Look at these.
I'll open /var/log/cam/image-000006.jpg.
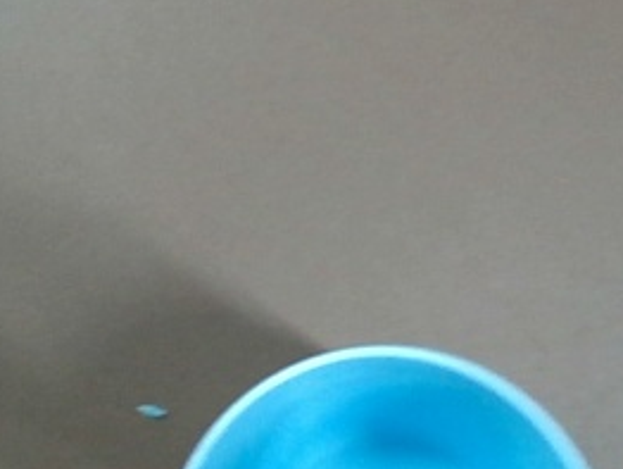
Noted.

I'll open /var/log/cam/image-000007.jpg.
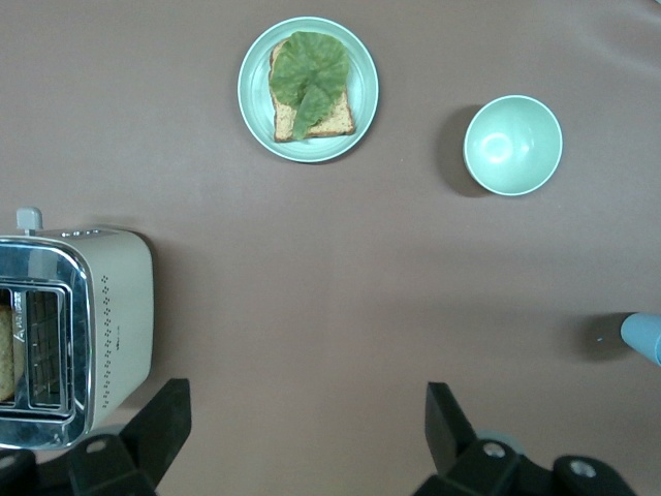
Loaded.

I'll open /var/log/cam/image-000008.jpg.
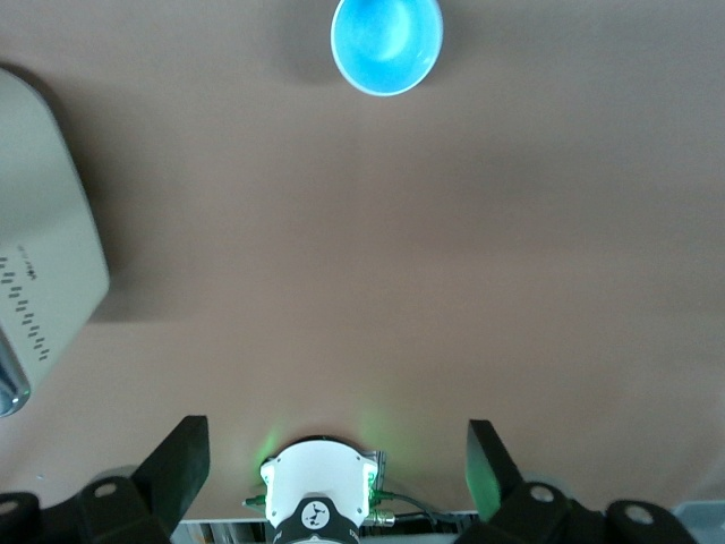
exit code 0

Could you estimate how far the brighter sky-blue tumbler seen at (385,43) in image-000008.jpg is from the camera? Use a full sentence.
The brighter sky-blue tumbler seen at (385,43) in image-000008.jpg is at a depth of 14.0 in.

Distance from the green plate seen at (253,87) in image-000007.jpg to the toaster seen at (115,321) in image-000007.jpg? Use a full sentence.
The straight-line distance between the toaster seen at (115,321) in image-000007.jpg and the green plate seen at (253,87) in image-000007.jpg is 14.5 in.

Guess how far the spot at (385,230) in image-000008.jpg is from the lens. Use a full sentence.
The camera is separated from the spot at (385,230) in image-000008.jpg by 18.9 in.

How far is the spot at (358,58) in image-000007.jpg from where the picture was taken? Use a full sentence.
The range from the camera to the spot at (358,58) in image-000007.jpg is 22.3 in.

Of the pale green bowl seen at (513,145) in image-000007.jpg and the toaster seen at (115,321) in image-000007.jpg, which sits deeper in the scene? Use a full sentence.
Between the toaster seen at (115,321) in image-000007.jpg and the pale green bowl seen at (513,145) in image-000007.jpg, the one that lies farther from the camera is the pale green bowl.

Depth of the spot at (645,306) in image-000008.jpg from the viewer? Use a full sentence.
The spot at (645,306) in image-000008.jpg sits 22.0 in from the camera.

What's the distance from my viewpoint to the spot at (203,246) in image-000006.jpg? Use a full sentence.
The estimated depth of the spot at (203,246) in image-000006.jpg from the camera is 10.9 in.

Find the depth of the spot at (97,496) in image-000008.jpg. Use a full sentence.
Measured from the camera, the spot at (97,496) in image-000008.jpg is 4.0 in away.

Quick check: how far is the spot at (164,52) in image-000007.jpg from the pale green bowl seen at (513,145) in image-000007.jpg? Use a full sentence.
The spot at (164,52) in image-000007.jpg and the pale green bowl seen at (513,145) in image-000007.jpg sit about 20.8 in from each other.

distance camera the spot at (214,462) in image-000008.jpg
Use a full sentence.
The depth of the spot at (214,462) in image-000008.jpg is 27.8 in.

